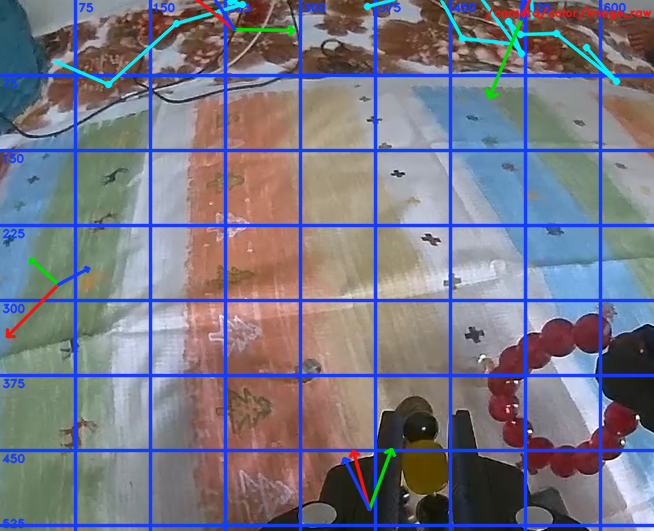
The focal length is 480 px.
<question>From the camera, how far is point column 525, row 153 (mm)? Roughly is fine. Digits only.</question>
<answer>570</answer>
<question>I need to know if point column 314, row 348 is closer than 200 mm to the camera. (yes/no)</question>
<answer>No</answer>
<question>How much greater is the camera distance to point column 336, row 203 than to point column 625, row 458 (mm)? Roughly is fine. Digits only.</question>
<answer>207</answer>
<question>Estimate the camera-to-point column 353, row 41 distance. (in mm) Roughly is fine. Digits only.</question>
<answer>775</answer>
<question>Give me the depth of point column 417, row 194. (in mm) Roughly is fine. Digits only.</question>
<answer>499</answer>
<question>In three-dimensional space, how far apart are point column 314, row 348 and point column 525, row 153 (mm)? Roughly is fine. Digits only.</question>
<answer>394</answer>
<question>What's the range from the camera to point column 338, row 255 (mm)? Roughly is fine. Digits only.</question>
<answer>439</answer>
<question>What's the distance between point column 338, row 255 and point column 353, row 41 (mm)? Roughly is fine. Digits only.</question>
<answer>513</answer>
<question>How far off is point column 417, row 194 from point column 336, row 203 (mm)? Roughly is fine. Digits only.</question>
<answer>88</answer>
